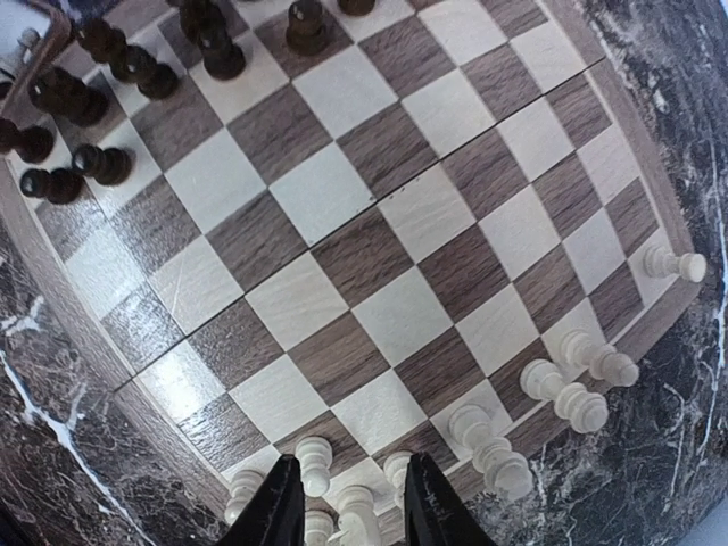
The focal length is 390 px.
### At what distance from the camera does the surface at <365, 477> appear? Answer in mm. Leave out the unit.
159

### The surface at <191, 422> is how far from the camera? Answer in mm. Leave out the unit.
150

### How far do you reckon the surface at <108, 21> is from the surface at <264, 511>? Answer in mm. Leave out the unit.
192

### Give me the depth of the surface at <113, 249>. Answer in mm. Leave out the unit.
138

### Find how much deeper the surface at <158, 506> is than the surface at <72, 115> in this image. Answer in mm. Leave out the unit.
68

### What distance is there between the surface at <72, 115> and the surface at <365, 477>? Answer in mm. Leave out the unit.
195

